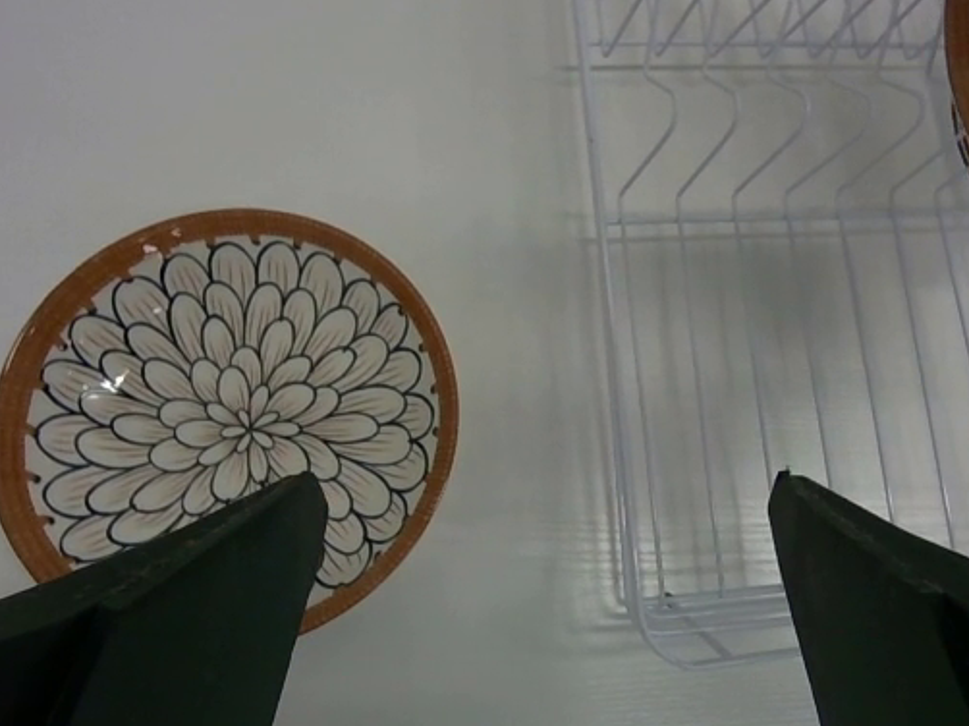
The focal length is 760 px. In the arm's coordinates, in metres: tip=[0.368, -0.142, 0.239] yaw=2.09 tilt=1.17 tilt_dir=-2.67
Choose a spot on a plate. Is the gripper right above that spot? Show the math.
Plate: pixel (224, 354)
Where the gripper would land: (502, 576)
Offset right in the image ≈ -0.140 m
Offset up in the image ≈ 0.105 m
Image right, in the arm's axes = (cos(yaw), sin(yaw)) = (cos(2.09), sin(2.09)) = (-0.496, 0.868)
Image up, in the arm's axes = (-sin(yaw), cos(yaw)) = (-0.868, -0.496)
Move = offset right * image right + offset up * image up = -0.140 * (-0.496, 0.868) + 0.105 * (-0.868, -0.496) = (-0.022, -0.174) m
New position = tip + move = (0.368, -0.142) + (-0.022, -0.174) = (0.346, -0.316) m
Distance to move = sqrt((-0.022)^2 + (-0.174)^2) = 0.175 m
Lined up (within 0.02 m)? 0.175 >= 0.02, so no
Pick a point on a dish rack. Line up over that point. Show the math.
Dish rack: pixel (829, 311)
Where the gripper would land: (502, 576)
Offset right in the image ≈ 0.176 m
Offset up in the image ≈ 0.143 m
Image right, in the arm's axes = (cos(yaw), sin(yaw)) = (cos(2.09), sin(2.09)) = (-0.496, 0.868)
Image up, in the arm's axes = (-sin(yaw), cos(yaw)) = (-0.868, -0.496)
Move = offset right * image right + offset up * image up = 0.176 * (-0.496, 0.868) + 0.143 * (-0.868, -0.496) = (-0.211, 0.082) m
New position = tip + move = (0.368, -0.142) + (-0.211, 0.082) = (0.157, -0.060) m
Distance to move = sqrt((-0.211)^2 + 0.082^2) = 0.226 m
Lined up already (within 0.02 m)? 0.226 >= 0.02, so no
